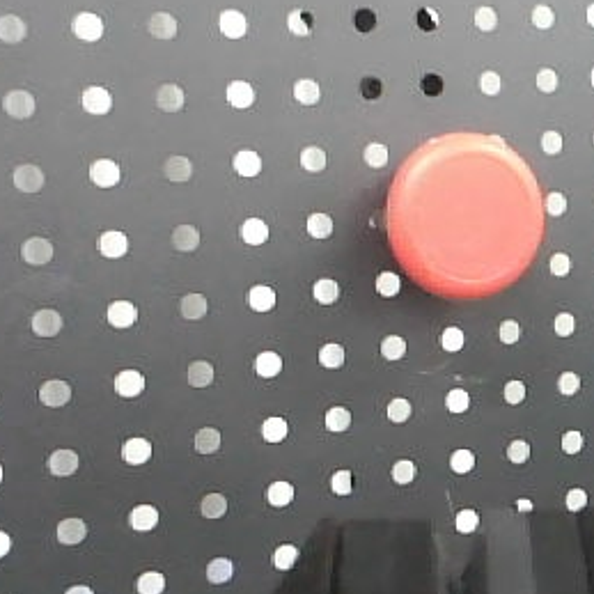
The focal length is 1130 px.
How wide do my fingers need to spread to hold the red button at (464,214) (mm)? Tell me briefly. In reality, the red button at (464,214) is 38 mm wide.
